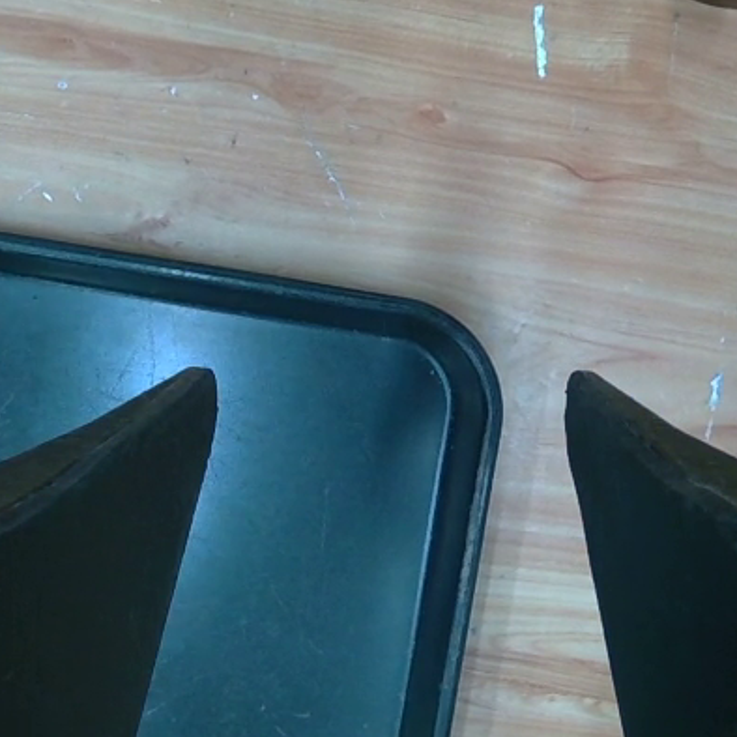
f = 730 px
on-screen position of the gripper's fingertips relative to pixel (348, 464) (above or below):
Above.
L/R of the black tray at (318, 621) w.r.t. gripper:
Left.
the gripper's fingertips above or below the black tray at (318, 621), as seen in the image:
Above.
